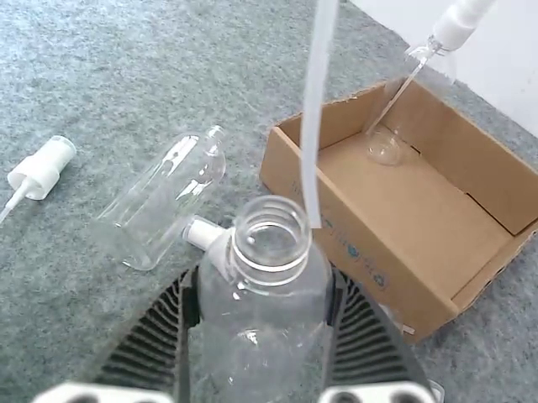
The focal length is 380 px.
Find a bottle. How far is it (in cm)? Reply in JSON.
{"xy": [264, 279], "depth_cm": 10.9}
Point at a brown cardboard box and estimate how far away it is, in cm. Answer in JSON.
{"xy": [426, 228], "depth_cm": 29.7}
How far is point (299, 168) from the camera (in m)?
0.24
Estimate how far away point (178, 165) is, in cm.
28.3
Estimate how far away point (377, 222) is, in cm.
28.9
